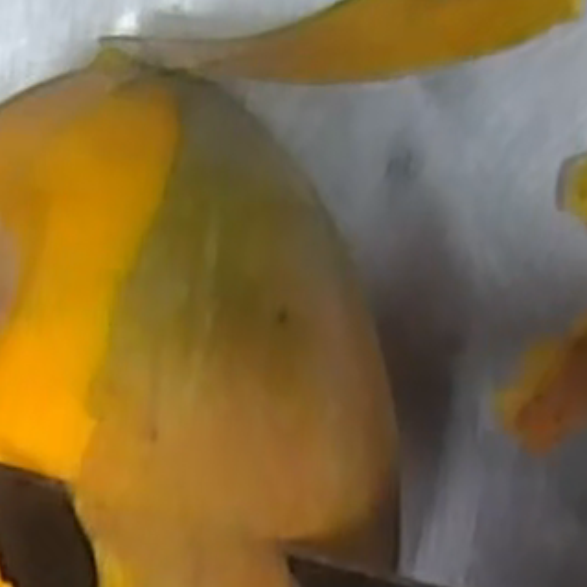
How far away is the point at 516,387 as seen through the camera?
0.953 ft

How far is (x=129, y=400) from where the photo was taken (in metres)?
0.20

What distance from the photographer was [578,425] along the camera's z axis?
292 millimetres

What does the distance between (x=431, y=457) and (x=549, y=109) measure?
0.07 meters

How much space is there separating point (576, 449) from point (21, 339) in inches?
5.38

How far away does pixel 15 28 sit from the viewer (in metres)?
0.28

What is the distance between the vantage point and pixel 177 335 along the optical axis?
20.1 centimetres

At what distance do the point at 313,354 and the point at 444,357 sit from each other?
8.1 centimetres

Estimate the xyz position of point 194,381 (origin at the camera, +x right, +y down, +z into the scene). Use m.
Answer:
(-0.014, 0.013, 0.200)

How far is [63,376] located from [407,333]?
107mm

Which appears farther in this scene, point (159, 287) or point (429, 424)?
point (429, 424)

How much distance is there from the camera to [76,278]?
20.5 cm

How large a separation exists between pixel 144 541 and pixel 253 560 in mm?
15

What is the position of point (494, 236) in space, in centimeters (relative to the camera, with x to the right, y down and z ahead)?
(4.0, -1.2, 28.7)

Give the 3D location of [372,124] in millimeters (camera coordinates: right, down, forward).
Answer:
(16, -34, 285)

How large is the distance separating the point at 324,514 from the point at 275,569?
14 mm

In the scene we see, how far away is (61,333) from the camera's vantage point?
0.658 feet

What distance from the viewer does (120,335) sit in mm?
199

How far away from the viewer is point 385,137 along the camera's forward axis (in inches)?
11.26
